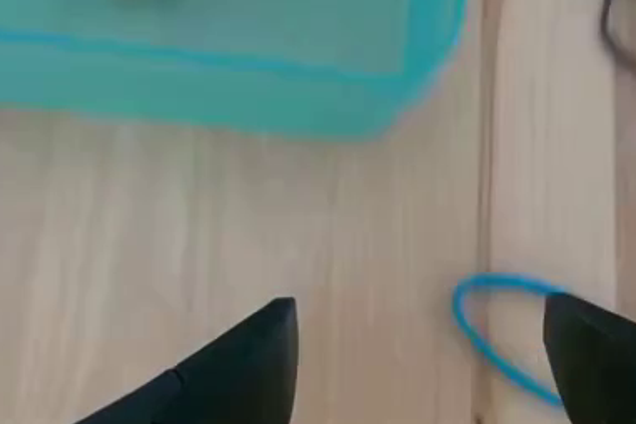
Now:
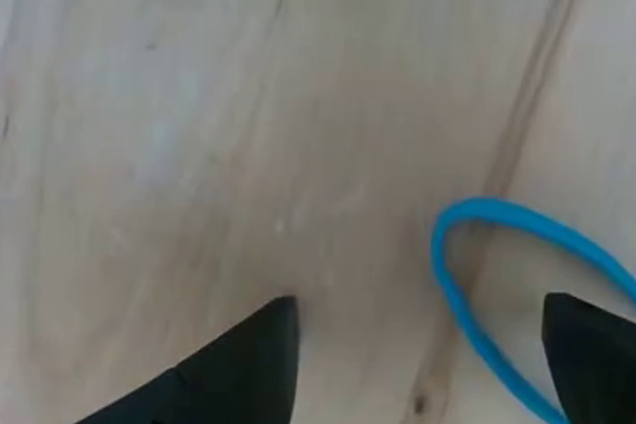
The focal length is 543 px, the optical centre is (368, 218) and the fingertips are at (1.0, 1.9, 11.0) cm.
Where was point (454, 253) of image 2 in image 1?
[470, 315]
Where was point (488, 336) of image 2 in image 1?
[508, 362]
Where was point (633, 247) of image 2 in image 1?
[579, 282]
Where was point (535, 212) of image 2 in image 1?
[512, 274]
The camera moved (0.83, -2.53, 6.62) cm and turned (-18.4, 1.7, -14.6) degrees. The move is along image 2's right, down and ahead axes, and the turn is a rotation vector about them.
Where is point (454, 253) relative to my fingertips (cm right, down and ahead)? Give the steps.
In image 1: (470, 315)
Lens distortion: small
Without the rotation = (470, 315) rotated by (18.4, -1.7, 14.6) degrees = (447, 161)
Disparity in y = 161 - 253 = -92 px
Pixels from centre = 161 - 218 = -57 px
Depth = (focal length × move down - pixels from centre × move ahead) / disparity = (543 × (-2.53) - (-57) × 6.62) / (-92) = (-1373.79 - (-377.34)) / (-92) = -996.45 / (-92) = 10.8 cm
Right of the camera = (x - centre x) × depth / focal length = (454 - 368) × 10.8 / 543 = 1.7 cm
Down from the camera = (y - centre y) × depth / focal length = (253 - 218) × 10.8 / 543 = 0.7 cm
From the fingertips = (right, down, depth) - fingertips = (1.7, 0.7, 10.8) - (1.0, 1.9, 11.0) = (0.7, -1.2, -0.2) cm
Between the fingers? maybe
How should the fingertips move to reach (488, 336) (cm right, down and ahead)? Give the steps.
In image 1: (508, 362)
Lens distortion: small
Without the rotation = (508, 362) rotated by (18.4, -1.7, 14.6) degrees = (468, 213)
Disparity in y = 213 - 336 = -123 px
Pixels from centre = 213 - 218 = -5 px
Depth = (focal length × move down - pixels from centre × move ahead) / disparity = (543 × (-2.53) - (-5) × 6.62) / (-123) = (-1373.79 - (-33.1)) / (-123) = -1340.69 / (-123) = 10.9 cm
Right of the camera = (x - centre x) × depth / focal length = (488 - 368) × 10.9 / 543 = 2.4 cm
Down from the camera = (y - centre y) × depth / focal length = (336 - 218) × 10.9 / 543 = 2.4 cm
From the fingertips = (right, down, depth) - fingertips = (2.4, 2.4, 10.9) - (1.0, 1.9, 11.0) = (1.4, 0.5, -0.1) cm
Between the fingers? yes
